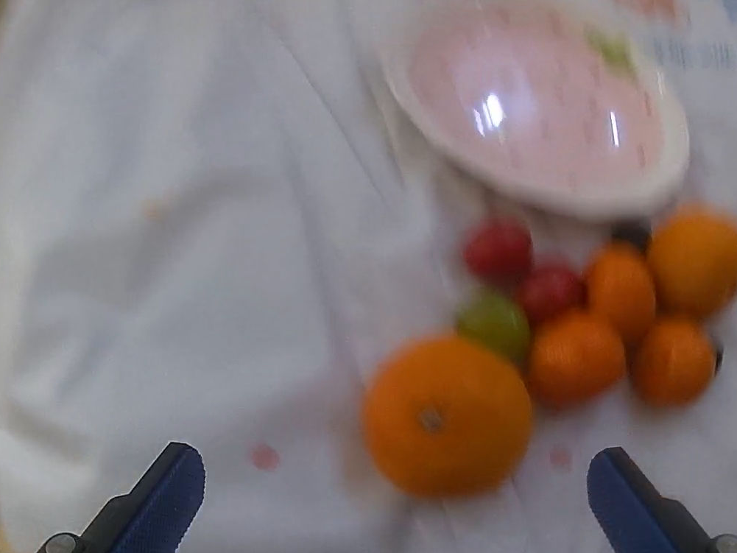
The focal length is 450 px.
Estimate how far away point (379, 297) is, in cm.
19.6
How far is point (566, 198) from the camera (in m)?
0.201
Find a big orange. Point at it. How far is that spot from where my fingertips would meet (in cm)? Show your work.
Where the fingertips would meet: pixel (393, 437), depth ≈ 13.1 cm
Big orange: pixel (448, 418), depth ≈ 14.6 cm
Ahead = object depth − fingertip depth = 14.6 − 13.1 = 1.5 cm
Right of the fingertips ≈ 1.8 cm
Down from the fingertips ≈ -0.2 cm
Distance = √(ahead² + right² + down²) = √(1.5² + 1.8² + (-0.2)²) = 2.4 cm
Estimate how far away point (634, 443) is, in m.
0.183
